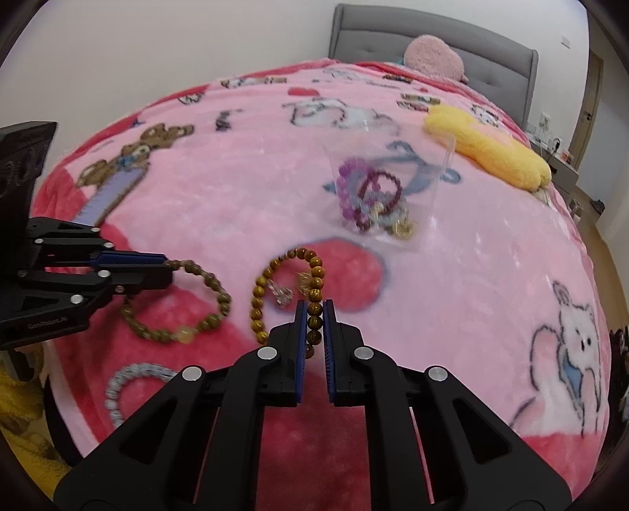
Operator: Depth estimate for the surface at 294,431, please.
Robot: Looks like 3.8 inches.
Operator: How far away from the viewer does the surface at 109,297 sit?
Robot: It's roughly 4.0 inches from the lens.
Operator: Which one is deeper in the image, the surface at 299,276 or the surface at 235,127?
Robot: The surface at 235,127 is the farther one.
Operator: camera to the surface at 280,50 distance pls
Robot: Close to 43.8 inches.
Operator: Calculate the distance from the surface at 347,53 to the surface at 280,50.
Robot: It comes to 24.1 inches.
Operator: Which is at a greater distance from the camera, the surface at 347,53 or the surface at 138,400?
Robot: The surface at 347,53, I'd say.
